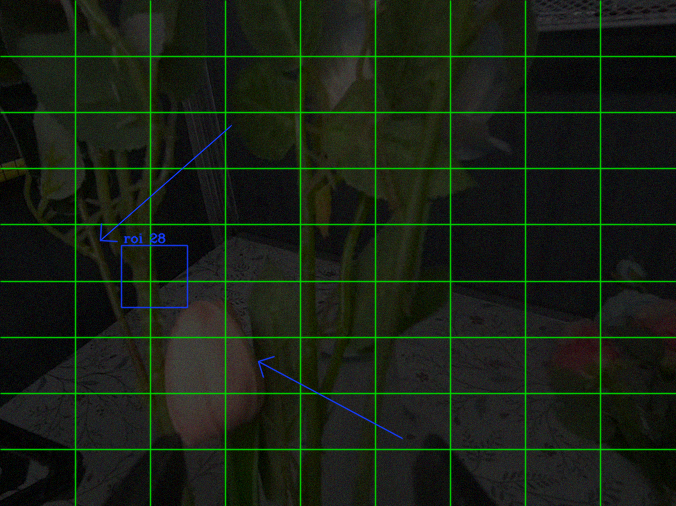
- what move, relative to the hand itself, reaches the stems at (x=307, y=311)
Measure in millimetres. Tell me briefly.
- Looks like 4 mm to the right, 1 mm up and 49 mm forward.
